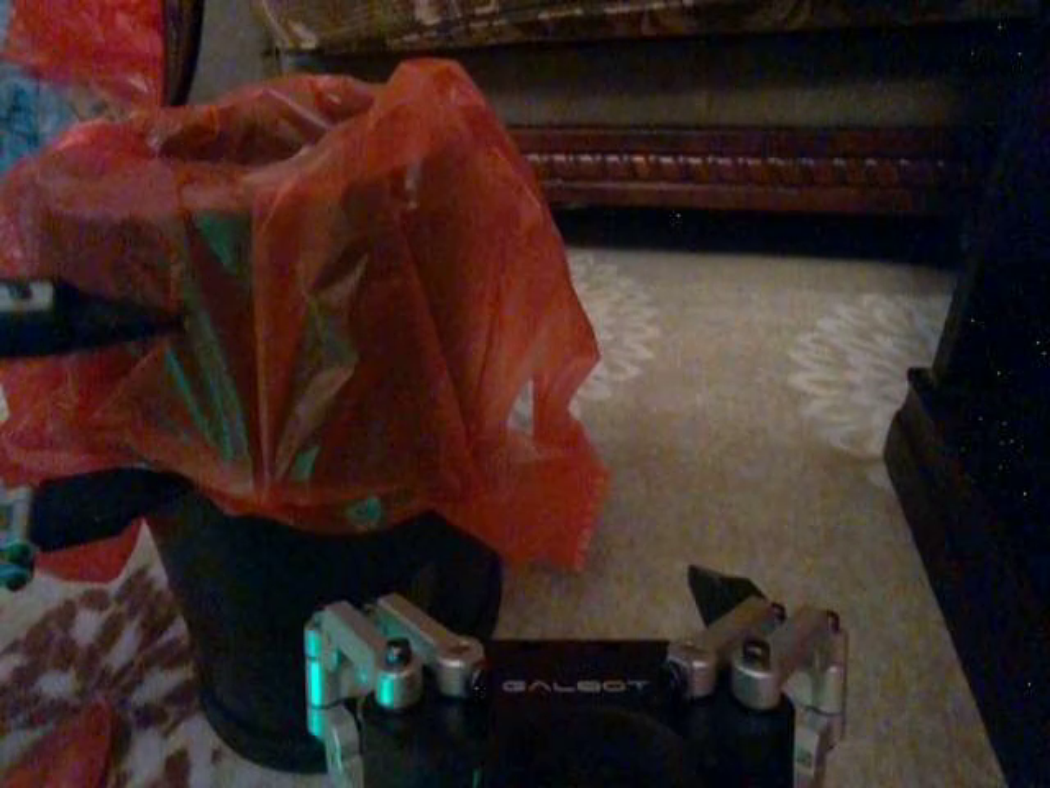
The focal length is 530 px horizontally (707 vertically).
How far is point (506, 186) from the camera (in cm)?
28.2
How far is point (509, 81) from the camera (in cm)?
79.0
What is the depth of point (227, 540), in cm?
27.4
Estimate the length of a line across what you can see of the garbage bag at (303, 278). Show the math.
True size ~ 25.6 cm
Opposite edges: (303, 76), (303, 527)
Size in pixels = 527 - 76 = 451 px
